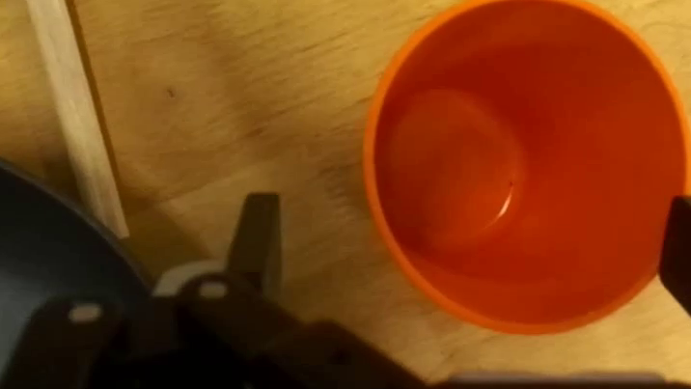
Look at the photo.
[INFO] camera-to-surface at (389,182) distance: 23.8 cm
[INFO] nearest pick (the surface at (261,127), the surface at (208,291)): the surface at (208,291)
[INFO] farthest of the surface at (678,285) and the surface at (98,44): the surface at (98,44)
[INFO] the surface at (536,371) depth value: 25.1 cm
[INFO] depth reading for the surface at (141,70): 23.3 cm
[INFO] est. distance the surface at (678,285) to the surface at (389,182): 10.3 cm
